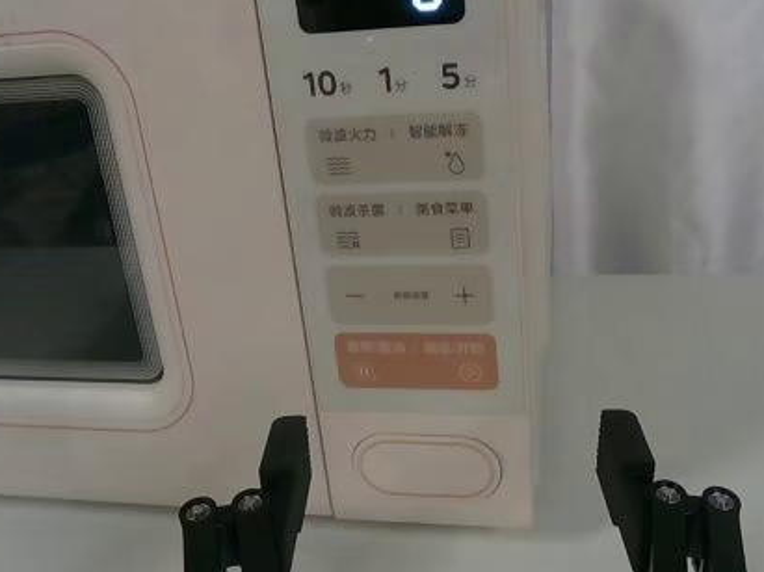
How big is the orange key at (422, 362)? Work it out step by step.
Real size ~ 5.8 cm
Endpoints: (337, 362), (497, 362)
Size in the image = 497 - 337 = 160 px
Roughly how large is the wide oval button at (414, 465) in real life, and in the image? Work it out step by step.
Real size ~ 5.5 cm
Endpoints: (355, 464), (500, 468)
Size in the image = sqrt((500 - 355)**2 + (468 - 464)**2) = 145 px
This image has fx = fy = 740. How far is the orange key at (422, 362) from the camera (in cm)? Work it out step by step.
Distance from the camera = focal length * real size / size in the image = 740 * 5.8 / 160 = 26.8 cm
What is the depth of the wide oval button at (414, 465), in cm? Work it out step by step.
Distance from the camera = focal length * real size / size in the image = 740 * 5.5 / 145 = 28.1 cm
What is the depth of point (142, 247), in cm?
26.9
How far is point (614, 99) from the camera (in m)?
0.556
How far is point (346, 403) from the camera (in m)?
0.272
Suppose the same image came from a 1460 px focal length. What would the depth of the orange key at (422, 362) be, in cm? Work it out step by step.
Distance from the camera = focal length * real size / size in the image = 1460 * 5.8 / 160 = 52.9 cm
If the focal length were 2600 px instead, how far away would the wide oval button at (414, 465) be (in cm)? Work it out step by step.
Distance from the camera = focal length * real size / size in the image = 2600 * 5.5 / 145 = 98.6 cm
